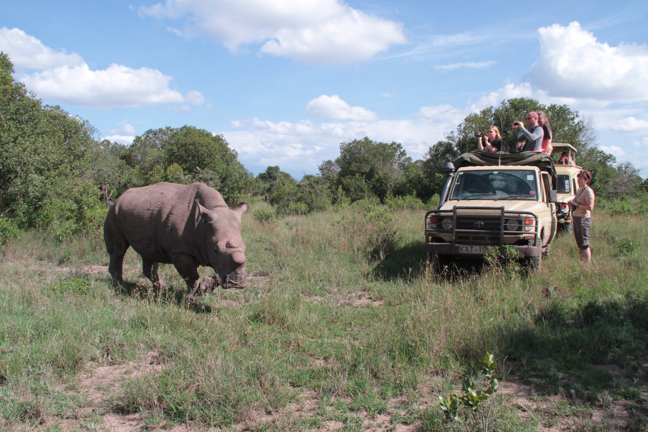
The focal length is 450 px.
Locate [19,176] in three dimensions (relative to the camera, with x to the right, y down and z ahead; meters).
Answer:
(-7.66, -1.00, 11.32)

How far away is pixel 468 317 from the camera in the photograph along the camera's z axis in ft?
18.4

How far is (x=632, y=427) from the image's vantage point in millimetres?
3545

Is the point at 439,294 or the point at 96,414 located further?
the point at 439,294

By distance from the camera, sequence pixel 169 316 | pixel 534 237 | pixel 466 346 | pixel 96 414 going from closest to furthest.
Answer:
pixel 96 414, pixel 466 346, pixel 169 316, pixel 534 237

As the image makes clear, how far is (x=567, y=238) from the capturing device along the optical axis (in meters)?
10.8

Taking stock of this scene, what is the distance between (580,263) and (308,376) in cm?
592

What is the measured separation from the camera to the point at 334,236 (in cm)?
1154

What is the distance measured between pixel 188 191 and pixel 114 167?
30684 millimetres

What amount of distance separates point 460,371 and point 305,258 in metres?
5.72

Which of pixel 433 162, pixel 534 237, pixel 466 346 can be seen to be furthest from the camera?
pixel 433 162

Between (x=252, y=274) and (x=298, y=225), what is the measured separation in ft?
16.8

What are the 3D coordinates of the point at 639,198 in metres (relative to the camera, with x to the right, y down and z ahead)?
(16.61, -0.90, 23.77)

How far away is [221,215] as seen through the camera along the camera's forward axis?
6.41 m

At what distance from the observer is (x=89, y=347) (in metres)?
4.95

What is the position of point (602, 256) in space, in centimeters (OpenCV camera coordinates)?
(552, 80, 892)

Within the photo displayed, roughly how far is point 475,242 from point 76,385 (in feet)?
20.5

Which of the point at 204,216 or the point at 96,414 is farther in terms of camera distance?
the point at 204,216

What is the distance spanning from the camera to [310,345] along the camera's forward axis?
17.5ft

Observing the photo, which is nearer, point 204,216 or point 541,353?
point 541,353

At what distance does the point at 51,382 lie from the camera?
429cm

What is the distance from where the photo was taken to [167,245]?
272 inches

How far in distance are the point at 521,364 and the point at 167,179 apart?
20089 millimetres
